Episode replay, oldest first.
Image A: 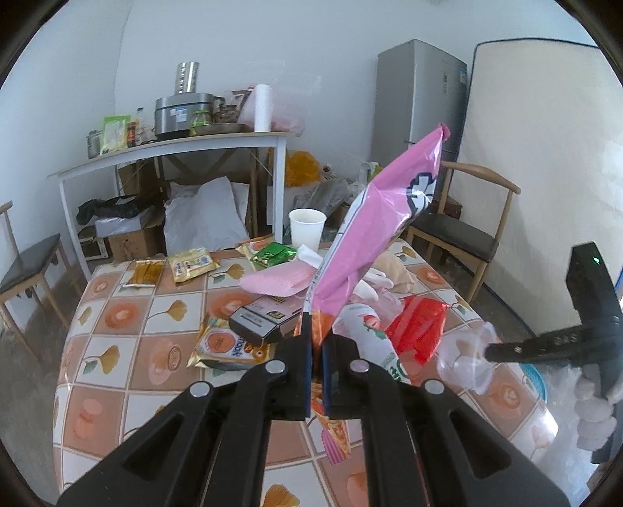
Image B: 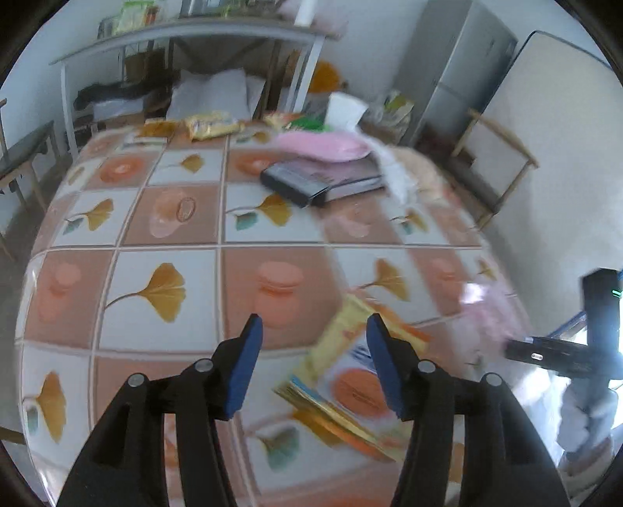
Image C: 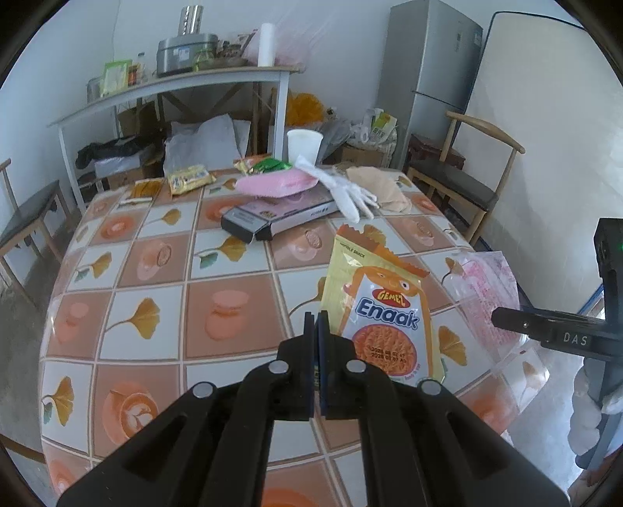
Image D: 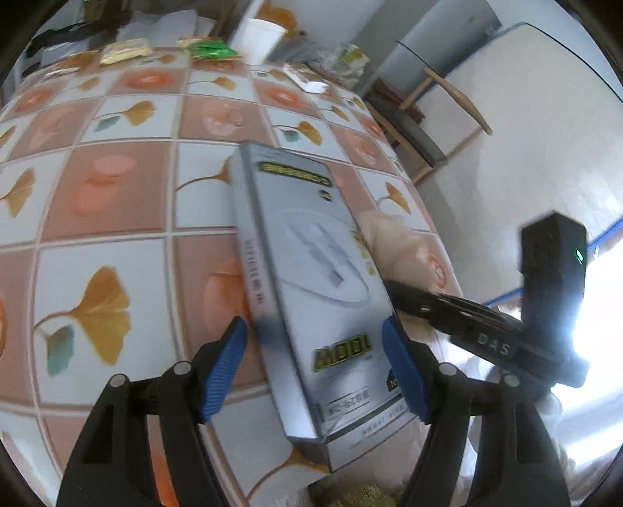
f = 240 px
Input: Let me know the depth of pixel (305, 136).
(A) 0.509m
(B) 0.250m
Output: (B)
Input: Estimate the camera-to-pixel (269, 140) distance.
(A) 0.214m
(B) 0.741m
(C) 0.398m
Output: (A)
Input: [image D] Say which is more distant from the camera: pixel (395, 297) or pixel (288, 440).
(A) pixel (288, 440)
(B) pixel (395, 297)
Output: (B)
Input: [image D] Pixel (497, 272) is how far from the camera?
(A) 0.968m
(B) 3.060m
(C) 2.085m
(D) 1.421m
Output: (A)
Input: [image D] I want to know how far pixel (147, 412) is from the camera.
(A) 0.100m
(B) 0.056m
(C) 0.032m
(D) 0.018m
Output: (B)
